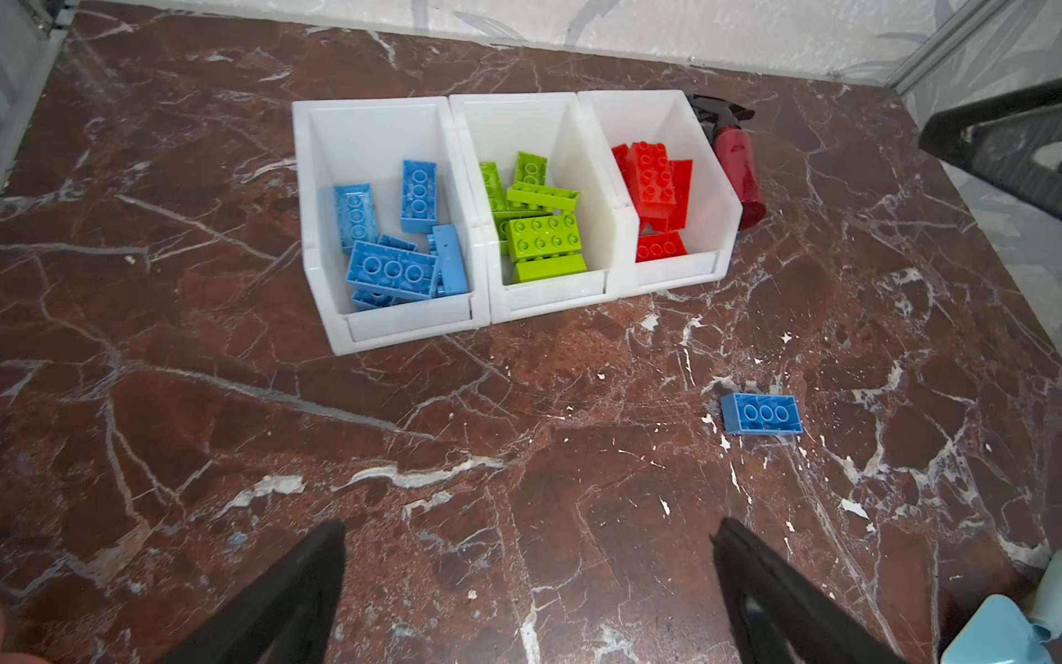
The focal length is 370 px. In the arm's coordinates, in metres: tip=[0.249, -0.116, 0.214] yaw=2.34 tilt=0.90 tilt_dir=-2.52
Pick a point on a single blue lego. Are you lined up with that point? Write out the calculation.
Single blue lego: pixel (760, 413)
Going straight down, the gripper lands at: (474, 521)
Gap right in the picture ≈ 0.248 m
Gap up in the picture ≈ 0.078 m
Picture right, in the arm's axes = (cos(yaw), sin(yaw)) = (cos(2.34), sin(2.34)) = (-0.696, 0.718)
Picture up, in the arm's axes = (-sin(yaw), cos(yaw)) = (-0.718, -0.696)
Move = gap right × picture right + gap up × picture up = 0.248 × (-0.696, 0.718) + 0.078 × (-0.718, -0.696) = (-0.229, 0.124) m
New position = tip + move = (0.249, -0.116) + (-0.229, 0.124) = (0.020, 0.008) m
Distance to move = √((-0.229)² + 0.124²) = 0.260 m
Lined up (within 0.02 m)? 0.260 ≥ 0.02, so no
